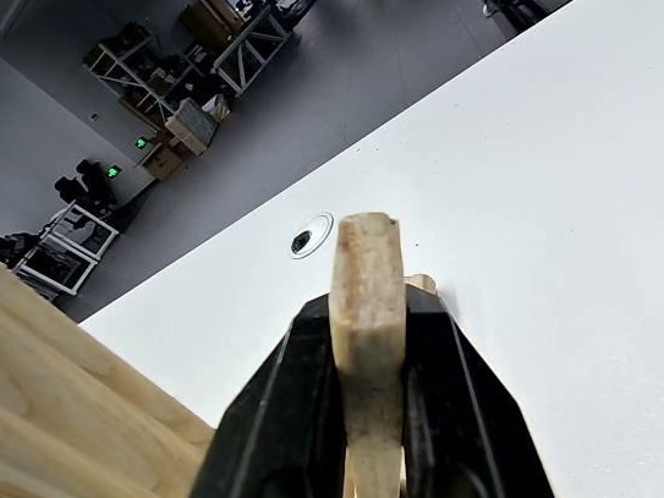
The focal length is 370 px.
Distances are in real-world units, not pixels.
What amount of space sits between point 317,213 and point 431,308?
310mm

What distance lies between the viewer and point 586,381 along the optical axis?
0.463 ft

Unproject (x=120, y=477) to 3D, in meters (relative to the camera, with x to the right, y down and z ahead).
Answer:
(-0.059, 0.064, 0.104)

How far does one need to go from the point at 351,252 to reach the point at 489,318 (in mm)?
142

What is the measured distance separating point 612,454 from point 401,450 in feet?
0.329

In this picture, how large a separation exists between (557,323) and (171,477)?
0.542 ft

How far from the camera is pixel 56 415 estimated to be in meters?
0.097

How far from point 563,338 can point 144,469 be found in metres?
0.168

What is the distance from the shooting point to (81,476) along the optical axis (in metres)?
0.097

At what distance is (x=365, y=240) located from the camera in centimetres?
7.4

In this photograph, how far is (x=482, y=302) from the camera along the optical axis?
19.3cm

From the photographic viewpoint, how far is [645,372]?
0.428ft

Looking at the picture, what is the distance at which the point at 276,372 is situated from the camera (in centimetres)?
6.2

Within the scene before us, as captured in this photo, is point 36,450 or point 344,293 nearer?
point 344,293

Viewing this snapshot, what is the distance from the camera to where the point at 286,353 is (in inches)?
2.56

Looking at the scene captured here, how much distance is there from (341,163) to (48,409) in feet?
1.133

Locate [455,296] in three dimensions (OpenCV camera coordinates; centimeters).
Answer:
(7.1, 2.7, 20.6)

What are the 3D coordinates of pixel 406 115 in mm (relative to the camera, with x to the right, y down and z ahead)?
(74, -131, 373)

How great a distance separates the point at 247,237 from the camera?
44.8 cm
